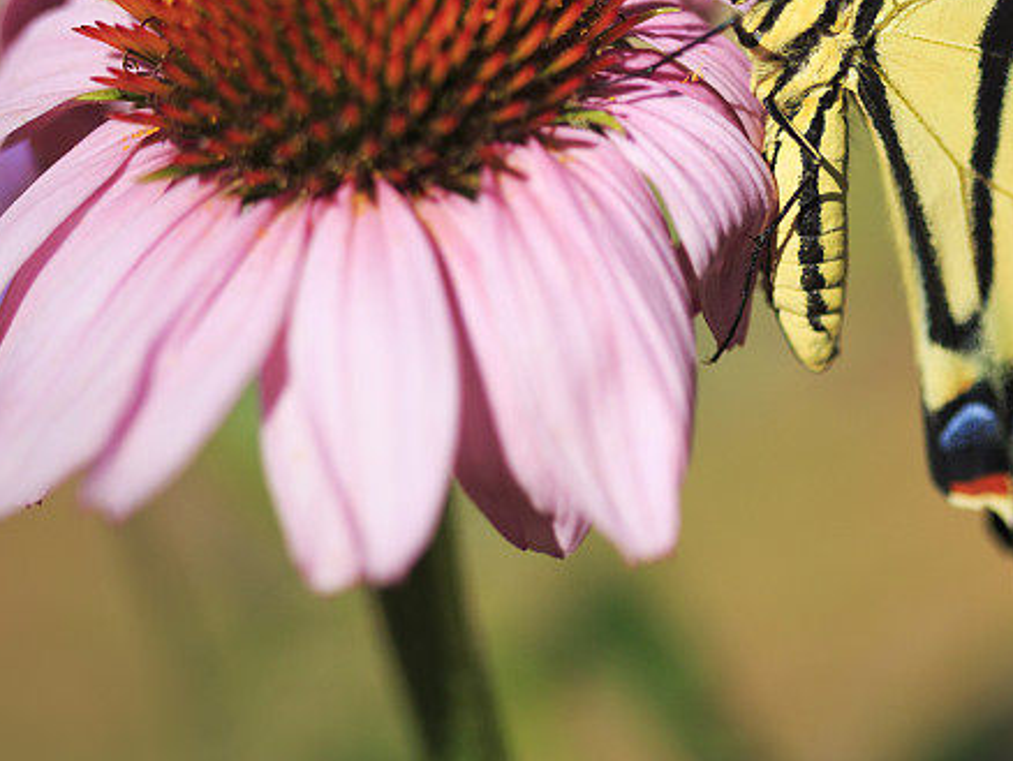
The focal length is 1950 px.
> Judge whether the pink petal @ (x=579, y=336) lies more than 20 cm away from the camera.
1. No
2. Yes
1. No
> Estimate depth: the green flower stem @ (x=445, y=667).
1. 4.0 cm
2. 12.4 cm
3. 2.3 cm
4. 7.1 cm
2. 12.4 cm
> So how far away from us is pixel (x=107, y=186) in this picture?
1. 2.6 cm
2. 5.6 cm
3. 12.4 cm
3. 12.4 cm
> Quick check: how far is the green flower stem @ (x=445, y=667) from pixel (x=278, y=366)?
2.6 cm
